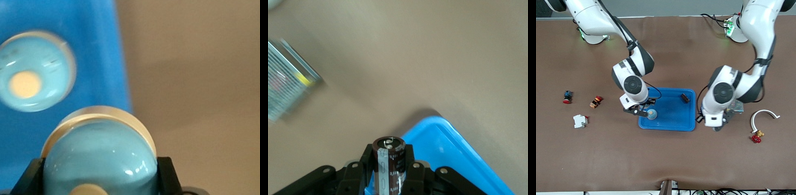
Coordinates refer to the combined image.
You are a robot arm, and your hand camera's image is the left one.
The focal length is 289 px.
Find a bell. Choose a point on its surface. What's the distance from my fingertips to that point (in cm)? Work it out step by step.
Where the fingertips would meet: at (101, 170), depth: about 16.4 cm
Bell: at (97, 179), depth: about 12.4 cm
Forward = object depth - fingertip depth = 12.4 - 16.4 = -4.0 cm
Right of the fingertips: about 0.1 cm
Down from the fingertips: about -1.0 cm
Straight-line distance = sqrt(forward^2 + right^2 + down^2) = sqrt((-4.0)^2 + 0.1^2 + (-1.0)^2) = 4.1 cm
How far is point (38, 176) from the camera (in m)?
0.139
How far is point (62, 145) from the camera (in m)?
0.134
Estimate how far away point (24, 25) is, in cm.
23.2
